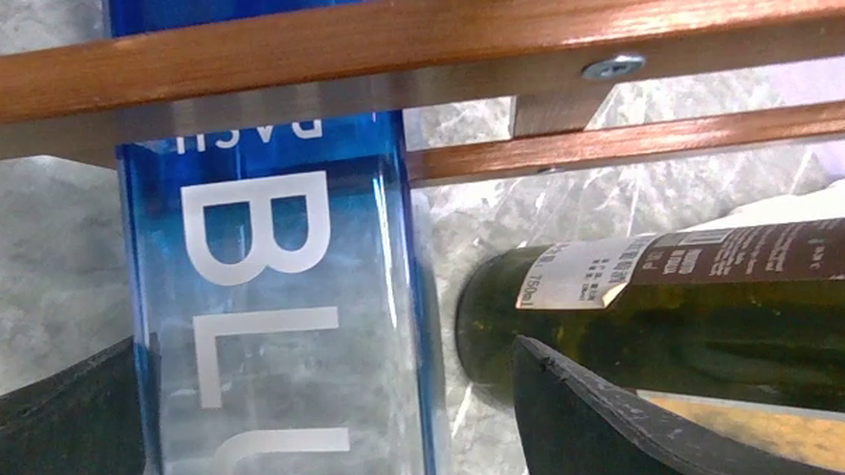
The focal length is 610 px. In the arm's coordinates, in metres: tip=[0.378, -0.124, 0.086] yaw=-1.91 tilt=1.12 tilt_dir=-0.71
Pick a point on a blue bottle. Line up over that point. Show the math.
Blue bottle: pixel (287, 336)
Where the gripper would land: (337, 347)
Gap right in the picture ≈ -0.026 m
Gap up in the picture ≈ 0.002 m
Picture right, in the arm's axes = (cos(yaw), sin(yaw)) = (cos(-1.91), sin(-1.91)) = (-0.333, -0.943)
Picture up, in the arm's axes = (-sin(yaw), cos(yaw)) = (0.943, -0.333)
Move = gap right × picture right + gap up × picture up = -0.026 × (-0.333, -0.943) + 0.002 × (0.943, -0.333) = (0.011, 0.024) m
Goal = tip + move = (0.378, -0.124) + (0.011, 0.024) = (0.389, -0.100) m
Distance to move = √(0.011² + 0.024²) = 0.026 m
Lined up already (within 0.02 m)? 0.026 ≥ 0.02, so no
